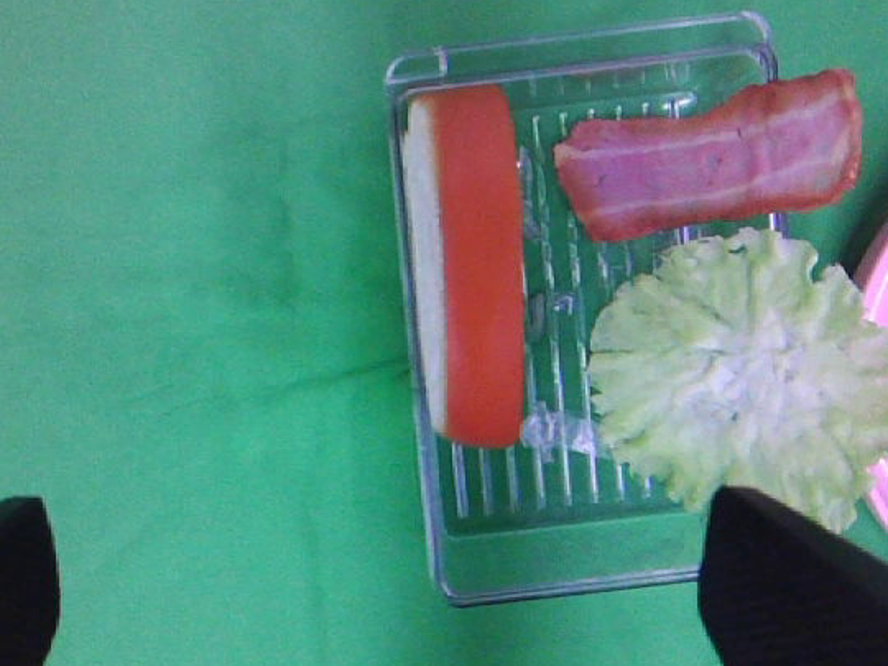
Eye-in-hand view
Q: How far ahead of your fingertips is the lettuce leaf, counting only the way the gripper faces? (Unit: centimetres) Digits only.
A: 17.5
Q: What left-right and up-down translation of the end effector aligns it with the pink-red meat strip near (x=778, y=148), leaving depth alone? (Unit: centimetres)
A: right by 13.9, up by 3.3
Q: how far are the fingertips from the plate near (x=883, y=268)? (Unit: centimetres) Digits only.
A: 27.2
Q: Is the lettuce leaf left or right of the robot hand?
A: right
Q: How far in front of the tool tip does the pink-red meat strip sit along the tool axis, ignoring sideways offset? (Unit: centimetres) Digits only.
A: 18.0
